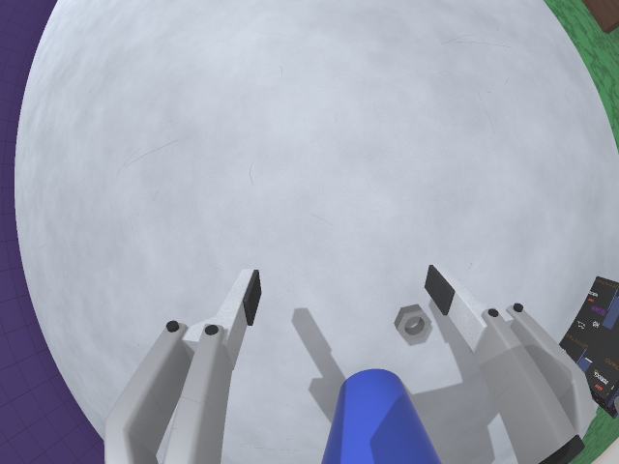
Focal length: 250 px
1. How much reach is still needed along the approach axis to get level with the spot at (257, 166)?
approximately 5.0 cm
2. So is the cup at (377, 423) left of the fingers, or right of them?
right
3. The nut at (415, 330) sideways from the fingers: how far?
right by 4.7 cm
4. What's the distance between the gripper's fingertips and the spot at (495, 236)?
approximately 10.5 cm
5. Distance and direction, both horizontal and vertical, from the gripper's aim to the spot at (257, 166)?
left by 5.0 cm and up by 4.9 cm
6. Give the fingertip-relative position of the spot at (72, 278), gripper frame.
left by 28.8 cm, down by 5.2 cm and forward by 5.4 cm
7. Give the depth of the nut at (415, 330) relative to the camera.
approximately 13.5 cm
